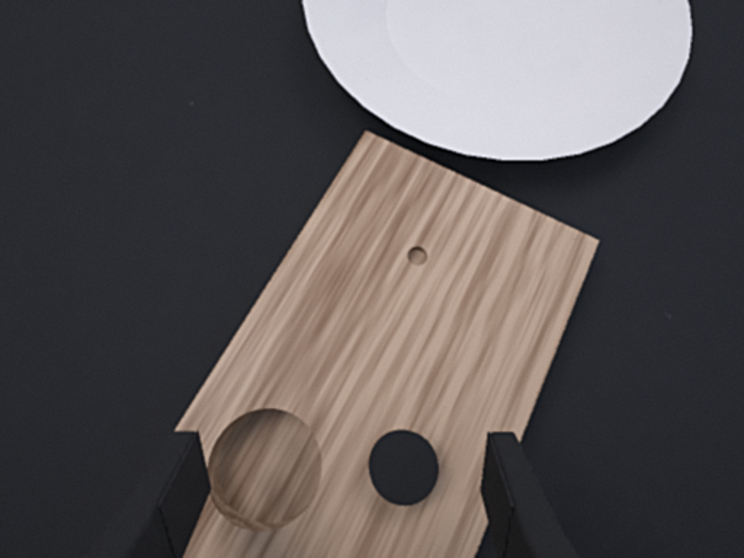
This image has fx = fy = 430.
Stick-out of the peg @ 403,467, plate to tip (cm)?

about 0.7 cm

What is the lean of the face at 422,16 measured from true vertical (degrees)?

about 90°

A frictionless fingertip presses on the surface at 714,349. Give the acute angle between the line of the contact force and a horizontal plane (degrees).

about 90°

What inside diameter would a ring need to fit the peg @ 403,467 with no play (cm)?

about 2.2 cm

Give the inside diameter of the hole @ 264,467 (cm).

about 3.7 cm

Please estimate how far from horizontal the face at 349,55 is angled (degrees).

about 22°

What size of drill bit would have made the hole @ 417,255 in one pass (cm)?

about 0.8 cm

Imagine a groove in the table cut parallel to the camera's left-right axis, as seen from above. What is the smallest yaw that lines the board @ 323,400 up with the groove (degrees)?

about 62°

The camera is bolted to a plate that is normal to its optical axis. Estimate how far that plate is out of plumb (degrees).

about 72°

